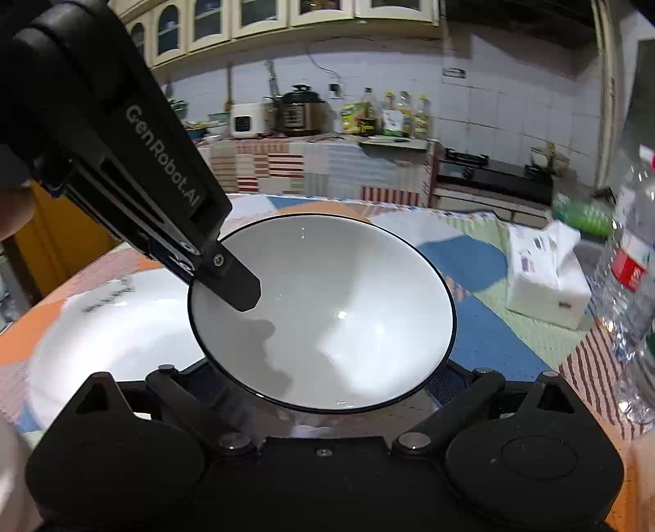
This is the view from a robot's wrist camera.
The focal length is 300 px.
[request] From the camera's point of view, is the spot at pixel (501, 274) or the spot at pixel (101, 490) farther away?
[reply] the spot at pixel (501, 274)
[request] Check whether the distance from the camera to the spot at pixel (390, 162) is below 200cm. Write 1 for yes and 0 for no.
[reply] 1
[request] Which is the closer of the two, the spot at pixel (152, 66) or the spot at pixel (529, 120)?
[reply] the spot at pixel (529, 120)
